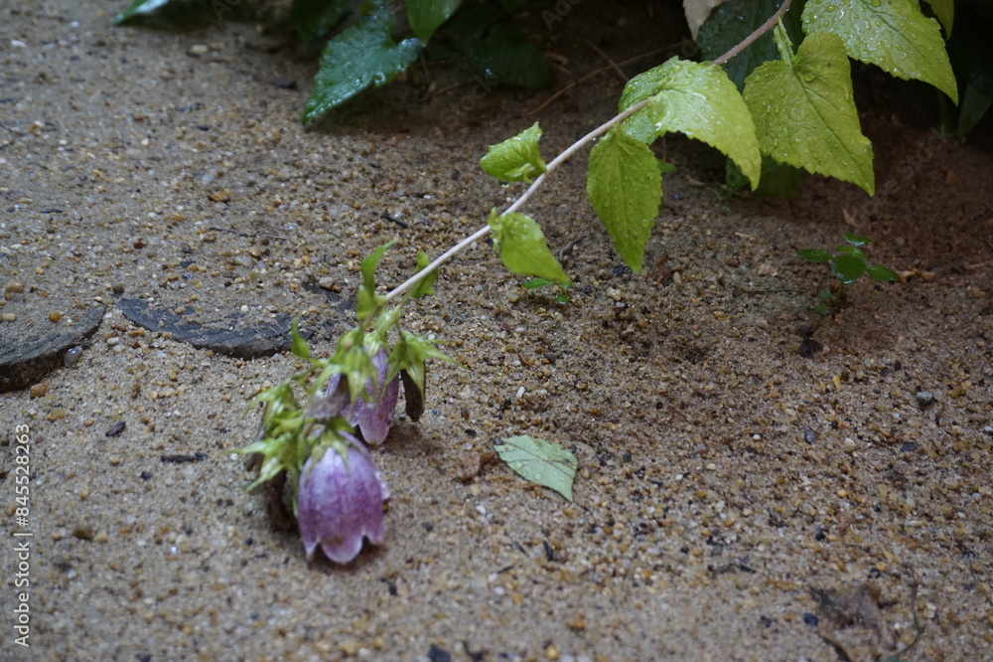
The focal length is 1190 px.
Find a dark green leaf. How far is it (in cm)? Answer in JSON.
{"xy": [625, 192], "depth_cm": 44.5}
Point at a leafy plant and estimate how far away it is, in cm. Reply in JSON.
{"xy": [848, 262], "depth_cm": 52.1}
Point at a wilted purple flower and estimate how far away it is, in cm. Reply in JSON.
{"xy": [341, 502], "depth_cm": 39.4}
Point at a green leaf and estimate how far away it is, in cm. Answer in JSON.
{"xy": [810, 111], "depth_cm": 47.4}
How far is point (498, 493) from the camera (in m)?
0.438
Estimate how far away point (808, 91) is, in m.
0.474
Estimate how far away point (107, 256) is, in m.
0.520
